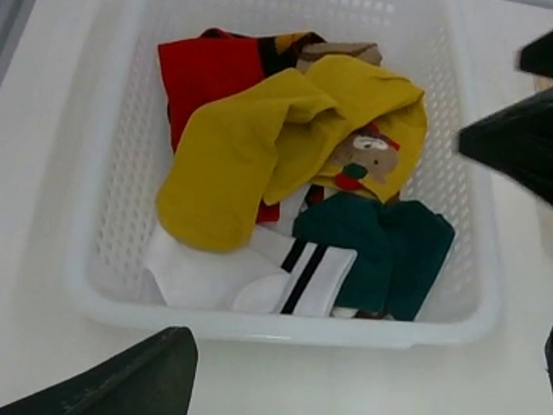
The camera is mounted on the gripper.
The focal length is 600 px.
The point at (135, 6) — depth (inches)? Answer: The range from the camera to the point at (135, 6) is 18.8 in.
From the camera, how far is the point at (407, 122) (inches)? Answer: The point at (407, 122) appears at a camera distance of 19.3 in.
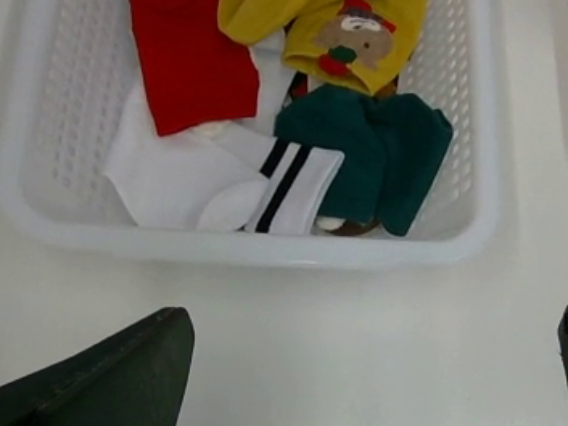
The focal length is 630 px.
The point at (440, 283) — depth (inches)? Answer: The range from the camera to the point at (440, 283) is 16.7 in.
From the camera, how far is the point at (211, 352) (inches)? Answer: The point at (211, 352) appears at a camera distance of 15.9 in.
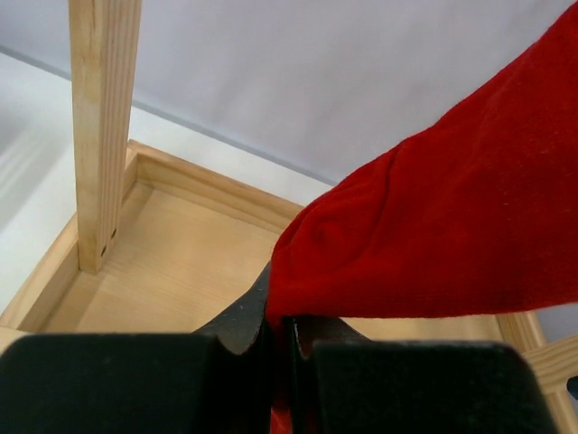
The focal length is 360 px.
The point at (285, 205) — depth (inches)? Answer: The range from the camera to the point at (285, 205) is 16.7 in.
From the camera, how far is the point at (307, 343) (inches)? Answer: The point at (307, 343) appears at a camera distance of 2.8 in.
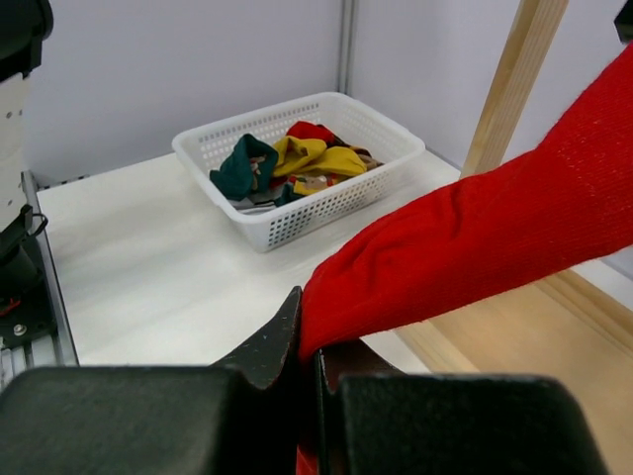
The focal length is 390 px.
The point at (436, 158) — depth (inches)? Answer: The range from the camera to the point at (436, 158) is 31.1 in.
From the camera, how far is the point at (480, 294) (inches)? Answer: The point at (480, 294) appears at a camera distance of 3.3 in.
